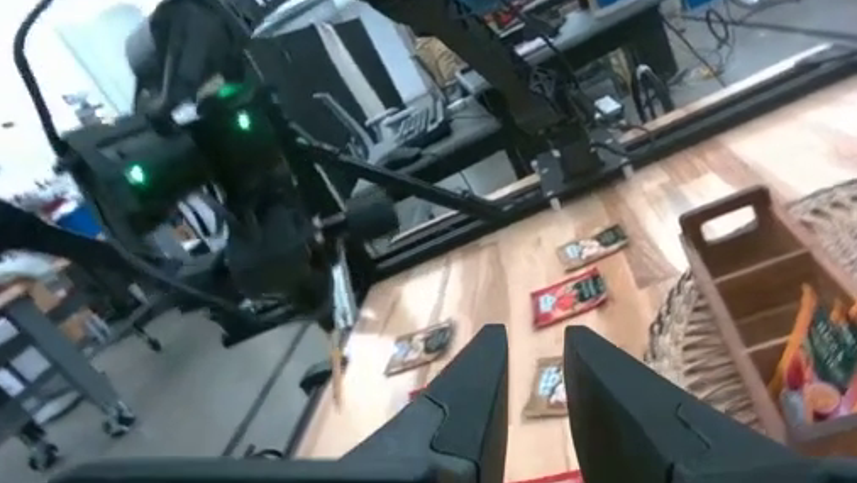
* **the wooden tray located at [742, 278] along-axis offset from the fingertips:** 243 millimetres
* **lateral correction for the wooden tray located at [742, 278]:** right
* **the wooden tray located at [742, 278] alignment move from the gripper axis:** right: 164 millimetres; down: 93 millimetres
